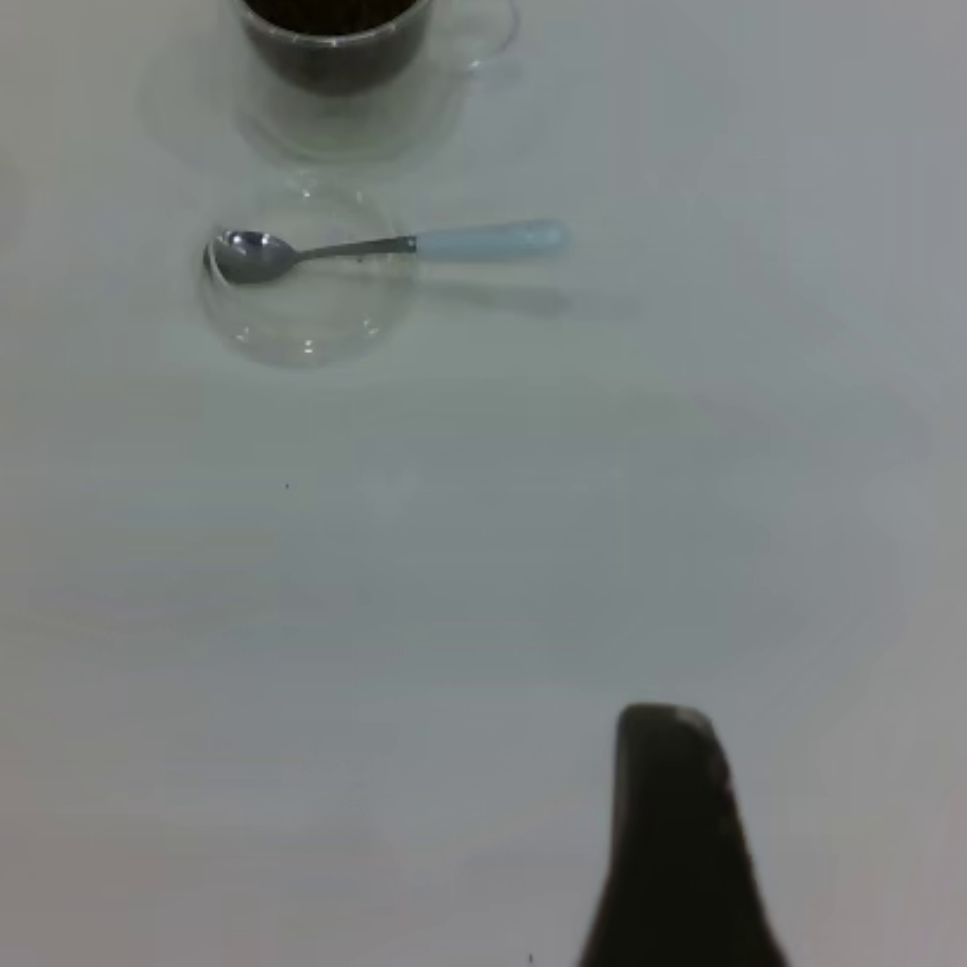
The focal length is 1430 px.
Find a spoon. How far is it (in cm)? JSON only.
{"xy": [249, 256], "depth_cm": 58.0}
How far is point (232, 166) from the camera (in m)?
0.61
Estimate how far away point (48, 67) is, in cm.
64.6
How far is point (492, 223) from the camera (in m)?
0.60
